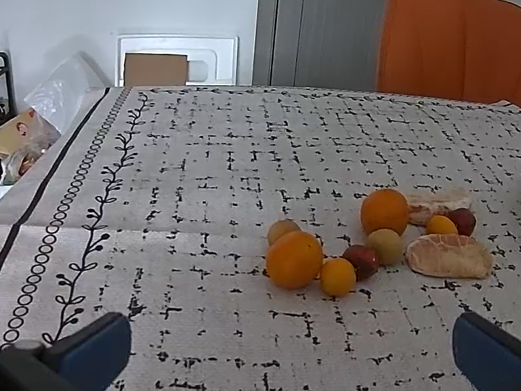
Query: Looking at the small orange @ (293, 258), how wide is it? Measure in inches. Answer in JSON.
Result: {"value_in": 1.4}
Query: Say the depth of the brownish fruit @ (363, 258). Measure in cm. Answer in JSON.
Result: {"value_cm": 32.8}
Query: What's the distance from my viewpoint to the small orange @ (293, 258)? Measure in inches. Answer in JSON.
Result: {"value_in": 12.2}
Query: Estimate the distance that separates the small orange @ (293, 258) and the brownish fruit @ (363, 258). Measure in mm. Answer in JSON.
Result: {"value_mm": 51}
